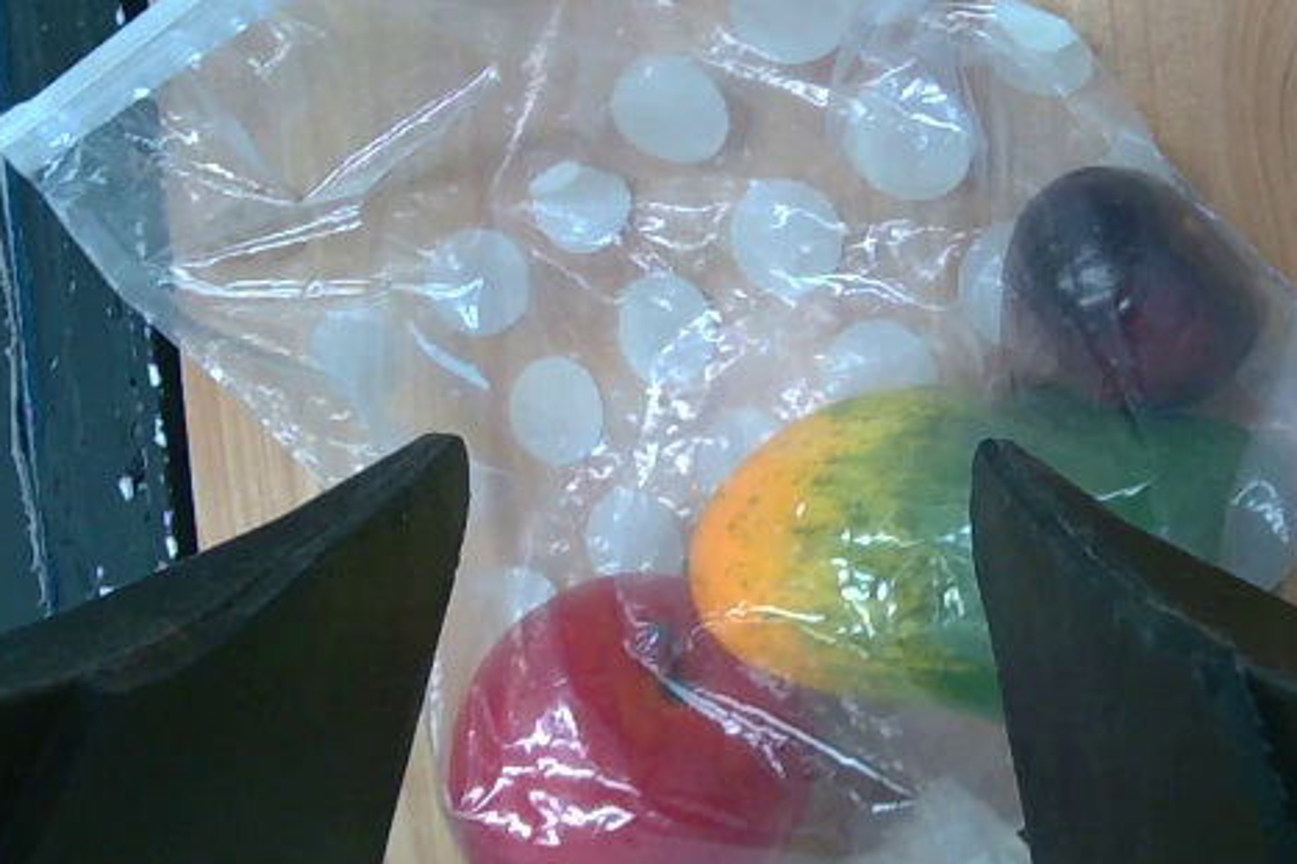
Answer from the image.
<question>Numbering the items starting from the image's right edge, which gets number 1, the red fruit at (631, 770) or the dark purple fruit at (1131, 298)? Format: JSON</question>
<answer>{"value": "the dark purple fruit"}</answer>
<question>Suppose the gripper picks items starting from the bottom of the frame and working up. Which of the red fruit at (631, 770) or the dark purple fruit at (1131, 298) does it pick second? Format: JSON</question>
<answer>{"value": "the dark purple fruit"}</answer>
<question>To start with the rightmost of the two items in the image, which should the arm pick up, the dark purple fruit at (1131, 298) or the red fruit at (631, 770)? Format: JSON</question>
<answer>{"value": "the dark purple fruit"}</answer>
